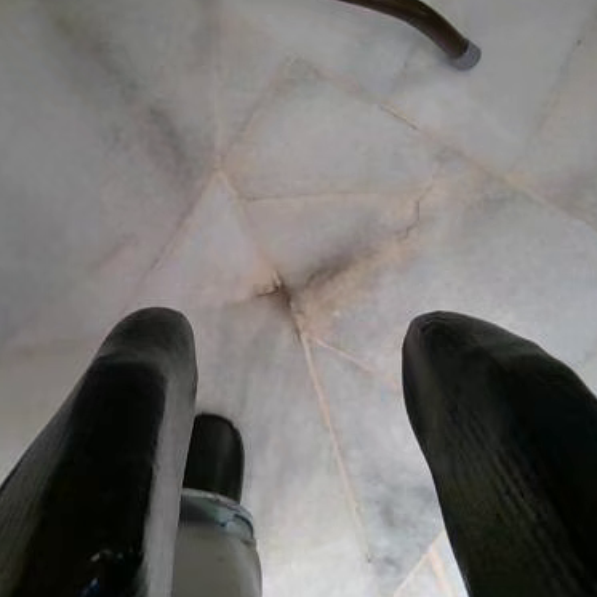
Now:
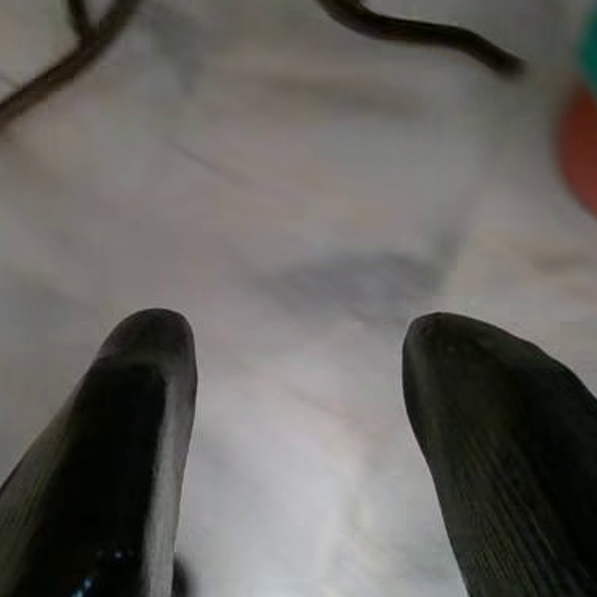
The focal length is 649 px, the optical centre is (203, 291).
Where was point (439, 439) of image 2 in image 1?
on the gripper
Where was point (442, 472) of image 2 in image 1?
on the gripper
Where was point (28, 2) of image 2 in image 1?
out of view
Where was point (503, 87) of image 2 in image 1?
out of view
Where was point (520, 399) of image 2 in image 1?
on the gripper
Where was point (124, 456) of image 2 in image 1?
on the gripper
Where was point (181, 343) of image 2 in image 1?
on the gripper
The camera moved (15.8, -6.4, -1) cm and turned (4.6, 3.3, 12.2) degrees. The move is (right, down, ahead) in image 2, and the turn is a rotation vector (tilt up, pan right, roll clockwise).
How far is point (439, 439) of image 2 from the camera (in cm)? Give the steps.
In image 1: it moves with the camera, so can't triangulate
Estimated depth ≈ 8.8 cm
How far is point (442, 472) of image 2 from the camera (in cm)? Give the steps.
In image 1: it moves with the camera, so can't triangulate
Estimated depth ≈ 8.8 cm
